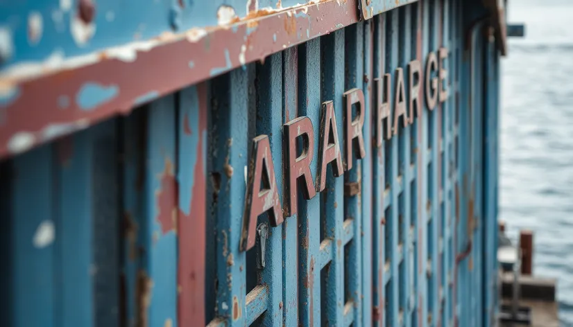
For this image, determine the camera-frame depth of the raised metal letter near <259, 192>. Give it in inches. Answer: Roughly 137.4 inches.
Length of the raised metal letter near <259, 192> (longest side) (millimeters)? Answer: About 318 millimeters, I think.
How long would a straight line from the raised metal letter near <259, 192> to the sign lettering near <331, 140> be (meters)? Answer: About 0.788 meters, straight-line.
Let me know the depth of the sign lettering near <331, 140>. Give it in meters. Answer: The depth is 4.226 meters.
